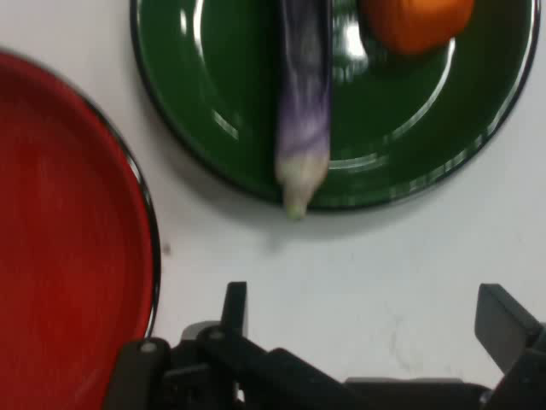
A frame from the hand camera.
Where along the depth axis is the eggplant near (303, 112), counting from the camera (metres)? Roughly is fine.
0.27 m

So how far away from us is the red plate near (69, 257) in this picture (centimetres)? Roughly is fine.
31 cm

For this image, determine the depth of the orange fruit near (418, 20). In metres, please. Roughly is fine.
0.27 m

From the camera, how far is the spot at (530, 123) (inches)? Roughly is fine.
12 in

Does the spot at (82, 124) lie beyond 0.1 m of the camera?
yes

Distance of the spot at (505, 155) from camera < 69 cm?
yes

